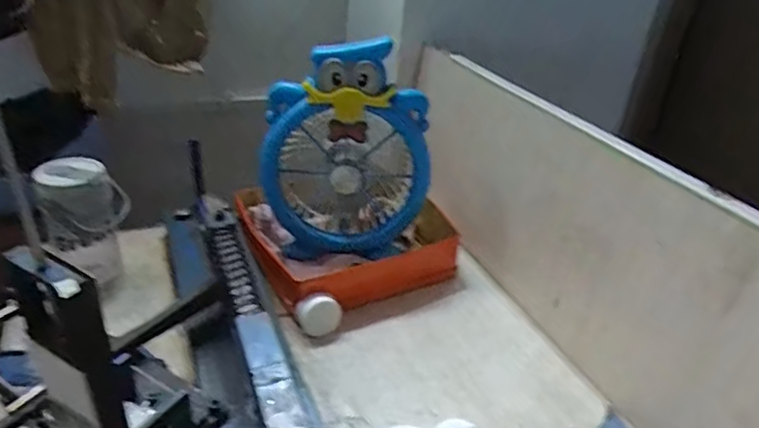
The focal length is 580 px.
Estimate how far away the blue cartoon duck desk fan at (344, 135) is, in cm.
78.6
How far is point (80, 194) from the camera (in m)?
0.67
